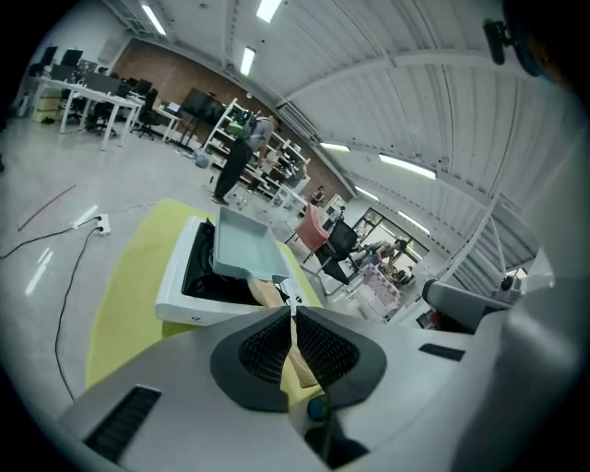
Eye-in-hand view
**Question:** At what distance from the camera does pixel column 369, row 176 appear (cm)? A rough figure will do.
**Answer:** It's roughly 421 centimeters from the lens.

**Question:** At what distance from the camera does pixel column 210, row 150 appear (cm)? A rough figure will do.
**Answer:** It's roughly 325 centimeters from the lens.

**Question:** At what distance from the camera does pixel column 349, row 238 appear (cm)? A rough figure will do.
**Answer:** It's roughly 195 centimeters from the lens.

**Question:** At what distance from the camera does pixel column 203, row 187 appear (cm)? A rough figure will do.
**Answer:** It's roughly 216 centimeters from the lens.

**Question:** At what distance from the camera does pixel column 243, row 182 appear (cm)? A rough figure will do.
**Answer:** It's roughly 406 centimeters from the lens.

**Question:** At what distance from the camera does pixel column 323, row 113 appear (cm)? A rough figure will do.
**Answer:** It's roughly 274 centimeters from the lens.

